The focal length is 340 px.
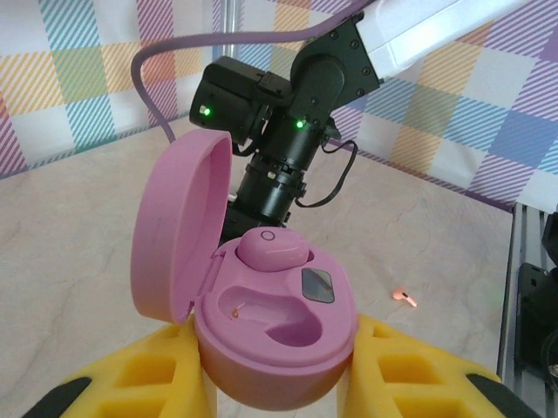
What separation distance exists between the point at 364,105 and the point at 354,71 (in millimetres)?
522

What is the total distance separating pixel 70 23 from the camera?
0.552 metres

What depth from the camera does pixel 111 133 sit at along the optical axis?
696mm

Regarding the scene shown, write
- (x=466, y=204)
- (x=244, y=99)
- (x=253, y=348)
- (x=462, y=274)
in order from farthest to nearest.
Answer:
(x=466, y=204) > (x=462, y=274) > (x=244, y=99) > (x=253, y=348)

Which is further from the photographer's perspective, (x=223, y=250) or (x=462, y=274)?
(x=462, y=274)

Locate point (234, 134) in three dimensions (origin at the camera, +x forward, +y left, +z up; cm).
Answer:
(31.7, 3.7, 7.0)

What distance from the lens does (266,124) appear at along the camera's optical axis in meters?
0.334

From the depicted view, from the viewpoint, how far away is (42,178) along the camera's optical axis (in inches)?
21.39

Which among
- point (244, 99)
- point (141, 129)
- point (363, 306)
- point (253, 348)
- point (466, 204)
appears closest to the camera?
point (253, 348)

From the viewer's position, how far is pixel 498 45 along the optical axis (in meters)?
0.590

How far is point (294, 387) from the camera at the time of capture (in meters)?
0.067

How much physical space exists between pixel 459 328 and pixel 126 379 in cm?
43.9

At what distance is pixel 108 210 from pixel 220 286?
47.6 cm

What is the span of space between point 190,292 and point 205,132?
38 millimetres

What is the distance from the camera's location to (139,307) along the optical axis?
65 mm

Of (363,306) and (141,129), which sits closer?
(363,306)

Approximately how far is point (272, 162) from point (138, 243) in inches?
10.83

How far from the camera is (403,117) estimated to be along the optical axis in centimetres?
72.9

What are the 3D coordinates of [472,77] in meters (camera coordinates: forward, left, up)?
(0.631, -0.368, 0.248)

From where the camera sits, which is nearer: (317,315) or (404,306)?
(317,315)

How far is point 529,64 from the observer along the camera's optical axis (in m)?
0.578

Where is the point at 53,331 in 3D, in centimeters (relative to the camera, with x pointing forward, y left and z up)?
(34.0, 22.1, -12.2)

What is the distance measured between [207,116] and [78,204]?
305mm
